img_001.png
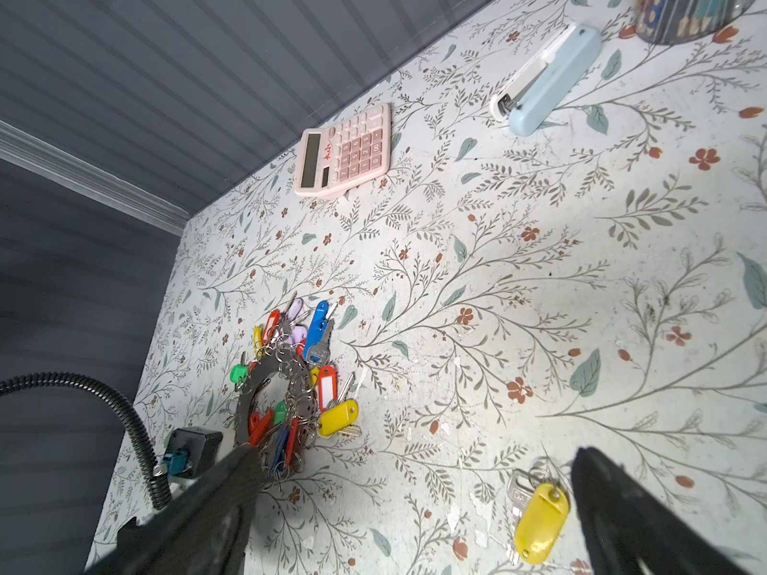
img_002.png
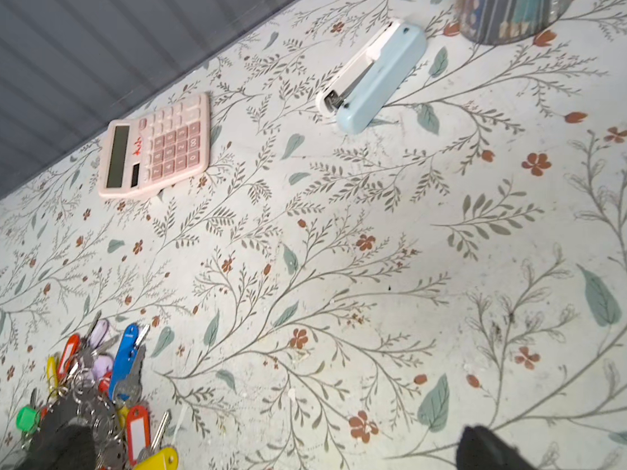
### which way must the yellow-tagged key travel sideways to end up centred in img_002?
Right

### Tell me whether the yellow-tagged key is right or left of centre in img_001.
Right

